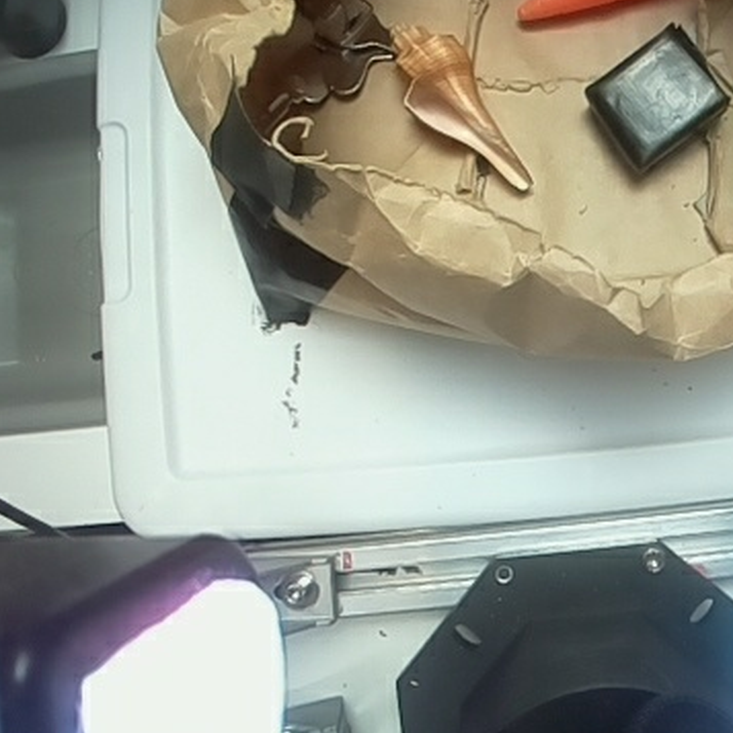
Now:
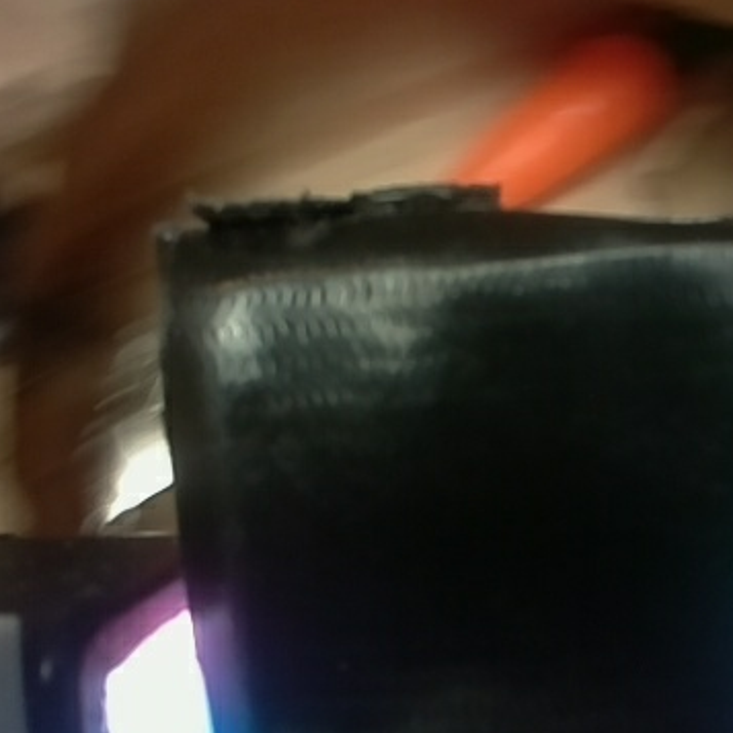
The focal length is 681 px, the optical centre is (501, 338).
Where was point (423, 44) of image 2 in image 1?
out of view
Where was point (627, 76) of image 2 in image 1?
out of view
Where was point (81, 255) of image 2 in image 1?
out of view
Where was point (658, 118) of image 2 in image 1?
out of view
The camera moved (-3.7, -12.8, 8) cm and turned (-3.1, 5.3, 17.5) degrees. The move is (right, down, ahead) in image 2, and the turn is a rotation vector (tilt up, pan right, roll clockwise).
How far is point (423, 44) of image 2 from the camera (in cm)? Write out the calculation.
Match in image 1: out of view, so can't triangulate
Depth by eye ≈ 19.8 cm
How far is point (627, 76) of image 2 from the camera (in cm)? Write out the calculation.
Match in image 1: out of view, so can't triangulate
Depth by eye ≈ 19.1 cm
